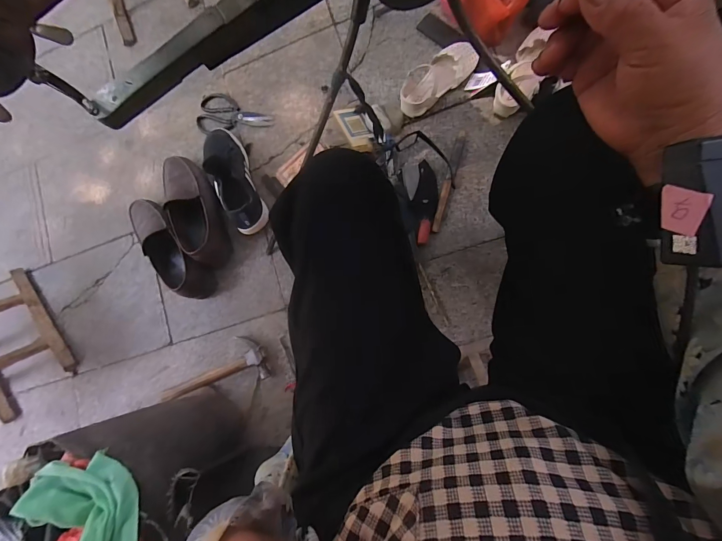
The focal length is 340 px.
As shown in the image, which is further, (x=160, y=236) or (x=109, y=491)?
(x=160, y=236)

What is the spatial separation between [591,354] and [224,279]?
707 mm

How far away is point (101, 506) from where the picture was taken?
50.0cm

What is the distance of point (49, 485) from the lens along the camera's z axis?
53.0 centimetres

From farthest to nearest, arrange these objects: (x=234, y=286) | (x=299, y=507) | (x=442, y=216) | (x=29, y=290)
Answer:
1. (x=29, y=290)
2. (x=234, y=286)
3. (x=442, y=216)
4. (x=299, y=507)

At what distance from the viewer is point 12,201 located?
90.7 cm

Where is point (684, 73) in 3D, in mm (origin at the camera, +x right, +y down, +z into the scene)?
(185, -113, 194)

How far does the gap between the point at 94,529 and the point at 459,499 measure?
1.786 ft

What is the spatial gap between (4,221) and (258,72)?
2.624ft

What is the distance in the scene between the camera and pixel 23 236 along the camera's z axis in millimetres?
901

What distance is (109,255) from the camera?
33.46 inches

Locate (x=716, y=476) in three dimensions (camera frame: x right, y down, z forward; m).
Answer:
(0.214, 0.124, 0.204)

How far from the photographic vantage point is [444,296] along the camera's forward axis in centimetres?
68.5

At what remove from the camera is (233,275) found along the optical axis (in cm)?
77.8

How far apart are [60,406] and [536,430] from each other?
107.0cm

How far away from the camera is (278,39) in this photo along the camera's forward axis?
2.572 ft

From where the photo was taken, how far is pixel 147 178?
32.80 inches

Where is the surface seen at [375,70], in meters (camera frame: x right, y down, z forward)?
(0.031, -0.438, 0.741)

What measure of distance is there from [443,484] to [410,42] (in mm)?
810

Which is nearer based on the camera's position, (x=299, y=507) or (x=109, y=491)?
(x=299, y=507)

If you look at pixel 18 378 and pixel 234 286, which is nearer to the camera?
pixel 234 286

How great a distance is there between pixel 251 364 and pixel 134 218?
1.417 feet

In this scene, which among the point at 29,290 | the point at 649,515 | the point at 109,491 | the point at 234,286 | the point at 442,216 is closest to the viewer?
the point at 649,515
